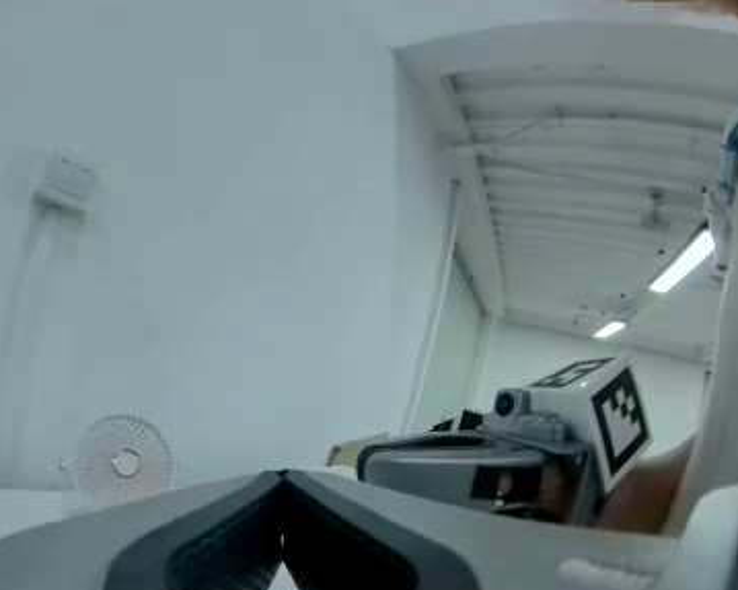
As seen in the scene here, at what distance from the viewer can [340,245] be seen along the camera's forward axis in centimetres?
102.9

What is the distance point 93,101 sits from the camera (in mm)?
343

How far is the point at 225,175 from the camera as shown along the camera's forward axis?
60.7cm

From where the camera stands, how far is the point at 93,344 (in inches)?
15.26

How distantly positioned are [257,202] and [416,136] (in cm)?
114.7

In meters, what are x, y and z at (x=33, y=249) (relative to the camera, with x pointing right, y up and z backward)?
(-0.493, 0.083, -0.296)

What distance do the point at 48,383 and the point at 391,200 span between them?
4.299ft

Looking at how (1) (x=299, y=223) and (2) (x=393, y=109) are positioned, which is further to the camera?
(2) (x=393, y=109)

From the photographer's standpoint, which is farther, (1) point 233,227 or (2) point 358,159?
(2) point 358,159

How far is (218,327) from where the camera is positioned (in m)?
0.626

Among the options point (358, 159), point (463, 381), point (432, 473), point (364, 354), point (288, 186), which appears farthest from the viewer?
point (463, 381)

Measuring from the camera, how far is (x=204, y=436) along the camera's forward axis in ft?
1.985

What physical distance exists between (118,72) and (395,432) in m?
1.922

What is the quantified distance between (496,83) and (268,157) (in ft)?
5.214

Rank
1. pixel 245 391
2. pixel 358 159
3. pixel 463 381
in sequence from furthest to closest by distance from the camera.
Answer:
1. pixel 463 381
2. pixel 358 159
3. pixel 245 391

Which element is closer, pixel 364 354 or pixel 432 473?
pixel 432 473

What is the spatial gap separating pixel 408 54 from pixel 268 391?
155.5cm

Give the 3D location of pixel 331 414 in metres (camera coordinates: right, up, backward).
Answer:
(-0.125, -0.443, -1.100)

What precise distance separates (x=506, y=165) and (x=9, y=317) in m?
2.703

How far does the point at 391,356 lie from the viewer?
1525mm

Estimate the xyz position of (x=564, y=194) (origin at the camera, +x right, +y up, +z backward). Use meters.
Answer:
(1.520, 0.770, -2.300)

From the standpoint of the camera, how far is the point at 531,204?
255.6cm

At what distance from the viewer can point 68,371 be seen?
0.349 meters
